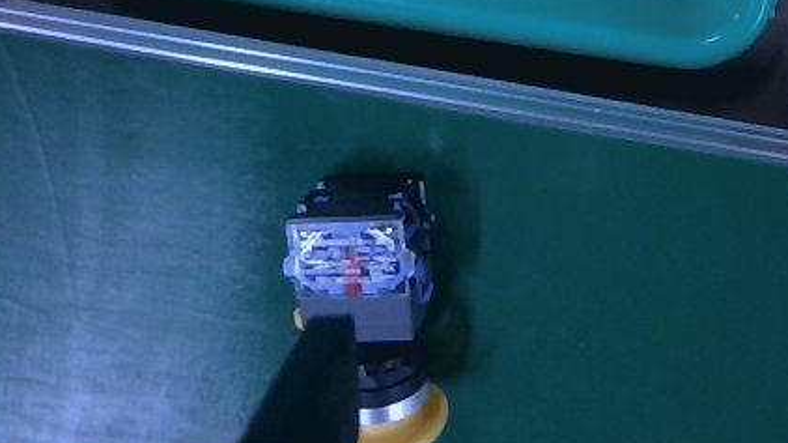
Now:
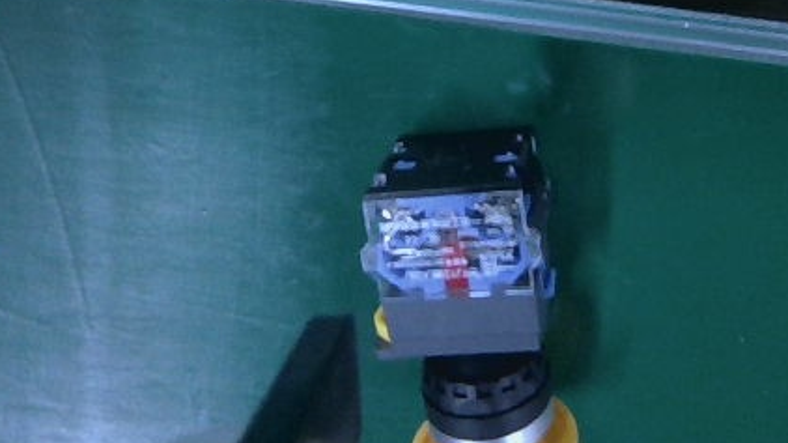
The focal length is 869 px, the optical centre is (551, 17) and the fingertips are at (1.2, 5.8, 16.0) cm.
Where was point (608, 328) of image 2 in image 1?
[479, 332]
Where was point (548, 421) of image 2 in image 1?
[423, 398]
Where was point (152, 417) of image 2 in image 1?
[121, 391]
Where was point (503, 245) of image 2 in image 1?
[387, 260]
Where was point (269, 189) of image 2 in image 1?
[222, 214]
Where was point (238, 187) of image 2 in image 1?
[198, 211]
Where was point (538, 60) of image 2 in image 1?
[431, 126]
